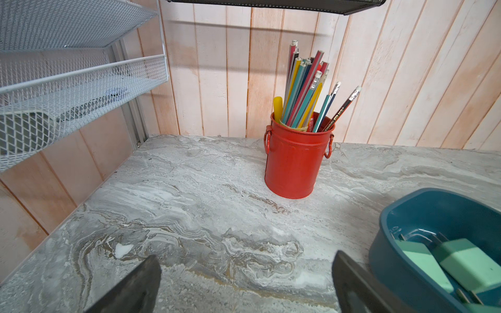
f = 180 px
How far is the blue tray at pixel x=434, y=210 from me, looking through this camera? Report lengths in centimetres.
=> The depth is 21.8 cm.
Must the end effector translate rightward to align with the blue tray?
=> Yes
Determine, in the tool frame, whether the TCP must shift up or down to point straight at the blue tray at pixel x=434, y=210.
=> It's down in the gripper's frame.
